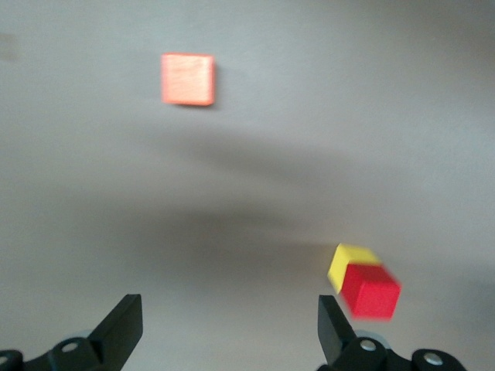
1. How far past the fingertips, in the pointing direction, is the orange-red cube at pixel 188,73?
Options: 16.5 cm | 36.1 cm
16.5 cm
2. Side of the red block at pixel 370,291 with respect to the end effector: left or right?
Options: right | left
right
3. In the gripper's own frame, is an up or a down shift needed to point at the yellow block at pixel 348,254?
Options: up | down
down
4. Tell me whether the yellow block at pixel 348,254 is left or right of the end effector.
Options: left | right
right
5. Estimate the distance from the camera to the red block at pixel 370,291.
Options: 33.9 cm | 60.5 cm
33.9 cm
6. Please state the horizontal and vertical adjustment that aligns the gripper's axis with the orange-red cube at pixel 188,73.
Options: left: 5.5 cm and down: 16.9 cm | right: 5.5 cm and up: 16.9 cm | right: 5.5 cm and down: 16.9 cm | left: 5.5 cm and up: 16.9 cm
left: 5.5 cm and up: 16.9 cm
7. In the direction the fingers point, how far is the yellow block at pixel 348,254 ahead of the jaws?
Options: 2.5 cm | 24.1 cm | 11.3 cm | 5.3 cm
24.1 cm
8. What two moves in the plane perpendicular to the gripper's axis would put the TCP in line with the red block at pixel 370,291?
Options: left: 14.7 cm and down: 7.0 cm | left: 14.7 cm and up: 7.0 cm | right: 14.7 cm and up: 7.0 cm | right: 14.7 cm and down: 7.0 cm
right: 14.7 cm and down: 7.0 cm
